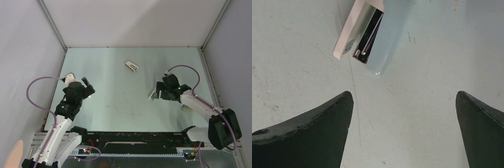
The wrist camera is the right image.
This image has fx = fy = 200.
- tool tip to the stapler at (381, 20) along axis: 2.4 in.
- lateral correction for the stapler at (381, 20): Left: 0.7 in.
